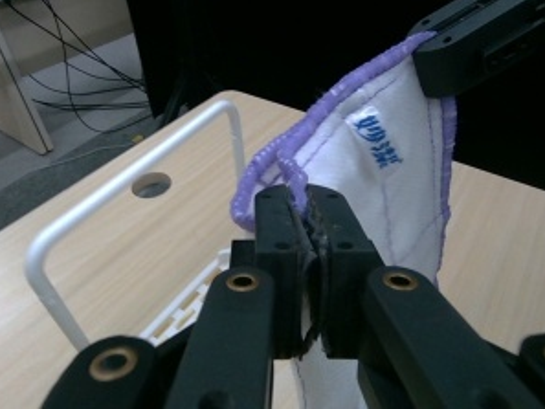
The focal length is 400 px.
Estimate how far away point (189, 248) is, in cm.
41.4
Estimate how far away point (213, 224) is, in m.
0.439
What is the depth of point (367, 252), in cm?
7.2
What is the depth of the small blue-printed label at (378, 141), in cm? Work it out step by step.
True size ≈ 2.4 cm
Edges: (358, 111), (395, 164)
Apparent size = sqrt((395 - 358)^2 + (164 - 111)^2) = 65 px
Distance from the camera = focal length * true size / apparent size = 400 * 2.4 / 65 = 14.8 cm
